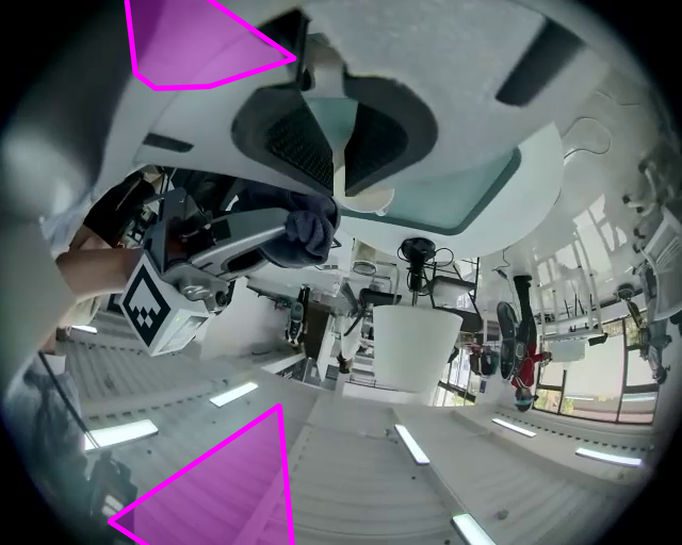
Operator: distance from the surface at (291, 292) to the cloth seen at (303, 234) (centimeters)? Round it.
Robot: 458 cm
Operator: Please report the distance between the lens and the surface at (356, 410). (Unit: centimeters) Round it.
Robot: 297 cm
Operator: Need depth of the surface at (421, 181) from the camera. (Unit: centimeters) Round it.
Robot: 24 cm
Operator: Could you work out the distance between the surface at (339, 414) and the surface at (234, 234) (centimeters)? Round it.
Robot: 389 cm
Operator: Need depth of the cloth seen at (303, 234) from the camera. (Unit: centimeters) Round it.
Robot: 14 cm
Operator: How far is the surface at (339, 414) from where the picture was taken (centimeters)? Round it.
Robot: 267 cm
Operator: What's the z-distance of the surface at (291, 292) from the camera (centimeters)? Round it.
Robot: 447 cm
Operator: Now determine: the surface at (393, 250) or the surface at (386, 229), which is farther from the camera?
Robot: the surface at (393, 250)
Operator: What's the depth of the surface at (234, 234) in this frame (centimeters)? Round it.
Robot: 12 cm
